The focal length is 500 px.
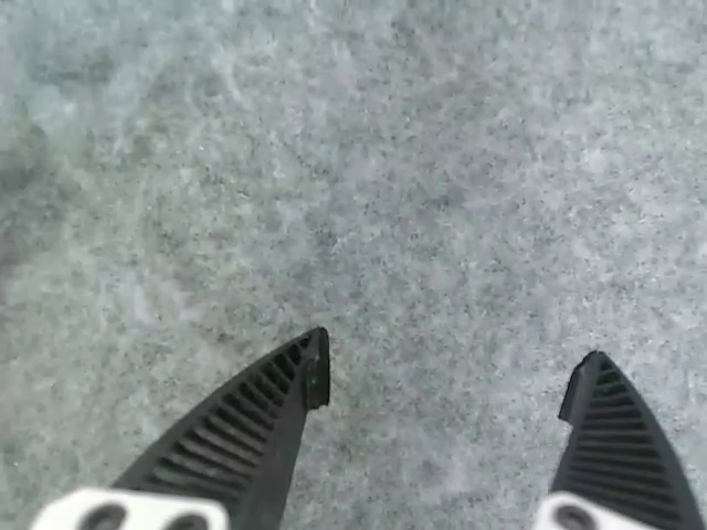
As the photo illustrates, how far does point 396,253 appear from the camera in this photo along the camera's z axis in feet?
0.480

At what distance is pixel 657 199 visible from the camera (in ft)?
0.530

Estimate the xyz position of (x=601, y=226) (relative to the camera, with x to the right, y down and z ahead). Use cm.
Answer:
(7.9, -1.0, 15.7)

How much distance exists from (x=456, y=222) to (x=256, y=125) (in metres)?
0.065

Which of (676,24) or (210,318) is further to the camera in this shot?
(676,24)

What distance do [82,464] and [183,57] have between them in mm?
111

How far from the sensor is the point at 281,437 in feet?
0.314

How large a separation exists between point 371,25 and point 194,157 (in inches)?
2.56

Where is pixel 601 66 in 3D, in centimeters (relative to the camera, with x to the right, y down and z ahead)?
(8.1, -6.2, 16.1)

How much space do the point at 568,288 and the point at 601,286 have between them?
0.037 feet

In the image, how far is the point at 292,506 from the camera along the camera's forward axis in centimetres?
13.6

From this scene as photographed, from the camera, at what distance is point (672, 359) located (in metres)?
0.158

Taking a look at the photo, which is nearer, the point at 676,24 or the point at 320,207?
the point at 320,207

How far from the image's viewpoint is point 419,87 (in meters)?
0.151

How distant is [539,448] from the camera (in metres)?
0.150

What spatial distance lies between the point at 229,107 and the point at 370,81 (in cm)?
4.2

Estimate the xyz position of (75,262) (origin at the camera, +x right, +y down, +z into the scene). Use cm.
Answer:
(-7.2, 0.1, 13.3)

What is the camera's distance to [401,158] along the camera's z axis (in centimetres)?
14.9

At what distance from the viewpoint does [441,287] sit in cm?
14.8

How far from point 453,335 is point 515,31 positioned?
96 mm
